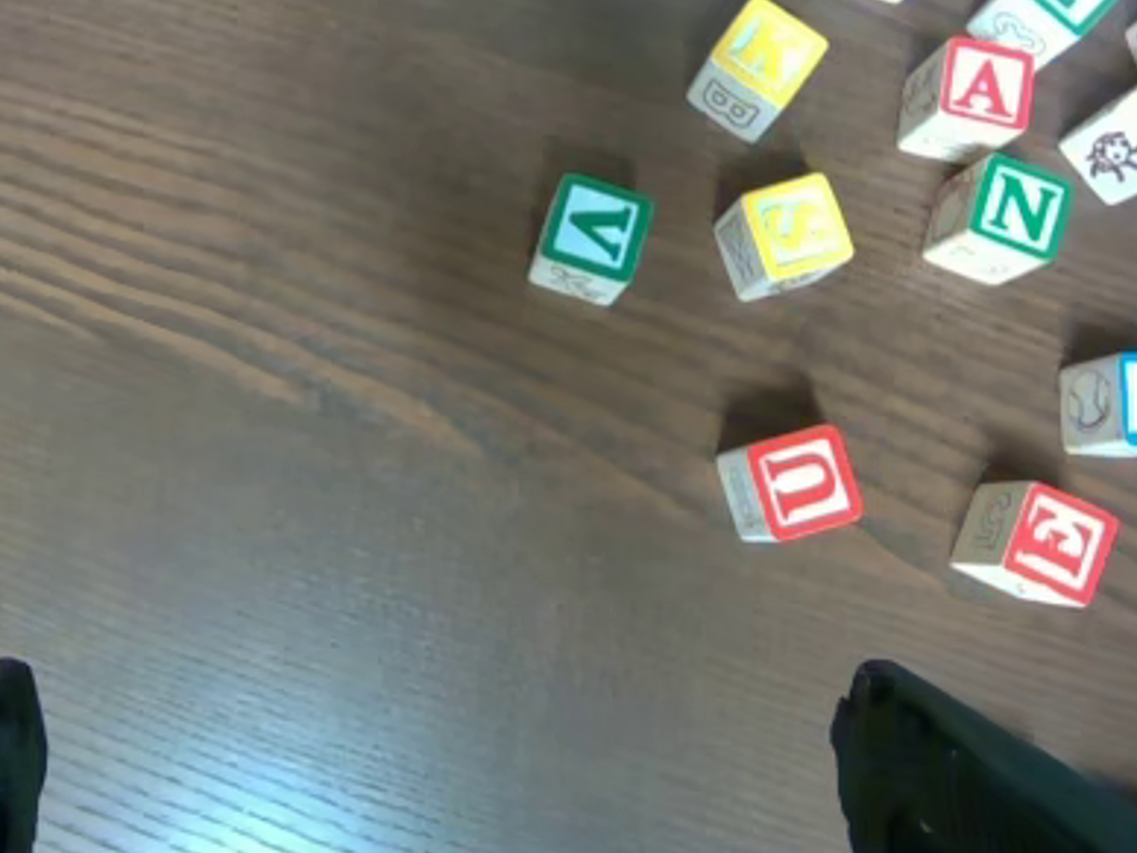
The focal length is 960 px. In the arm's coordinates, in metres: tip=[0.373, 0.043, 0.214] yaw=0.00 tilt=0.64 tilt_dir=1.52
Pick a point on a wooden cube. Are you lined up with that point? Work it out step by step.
Wooden cube: at (792, 493)
Where the gripper would land, going straight down: (402, 609)
Gap right in the image ~ 0.118 m
Gap up in the image ~ 0.037 m
Image right, in the arm's axes = (cos(yaw), sin(yaw)) = (cos(0.00), sin(0.00)) = (1.000, 0.000)
Image up, in the arm's axes = (-sin(yaw), cos(yaw)) = (0.000, 1.000)
Move = gap right * image right + gap up * image up = 0.118 * (1.000, 0.000) + 0.037 * (0.000, 1.000) = (0.118, 0.037) m
New position = tip + move = (0.373, 0.043) + (0.118, 0.037) = (0.491, 0.080) m
Distance to move = sqrt(0.118**2 + 0.037**2) = 0.124 m
Lined up (within 0.02 m)? 0.124 >= 0.02, so no
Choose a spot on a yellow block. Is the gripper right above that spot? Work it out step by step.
Yellow block: at (772, 48)
Where the gripper would land, going straight down: (402, 609)
Gap right in the image ~ 0.117 m
Gap up in the image ~ 0.182 m
Image right, in the arm's axes = (cos(yaw), sin(yaw)) = (cos(0.00), sin(0.00)) = (1.000, 0.000)
Image up, in the arm's axes = (-sin(yaw), cos(yaw)) = (0.000, 1.000)
Move = gap right * image right + gap up * image up = 0.117 * (1.000, 0.000) + 0.182 * (0.000, 1.000) = (0.117, 0.182) m
New position = tip + move = (0.373, 0.043) + (0.117, 0.182) = (0.490, 0.225) m
Distance to move = sqrt(0.117**2 + 0.182**2) = 0.216 m
Lined up (within 0.02 m)? 0.216 >= 0.02, so no
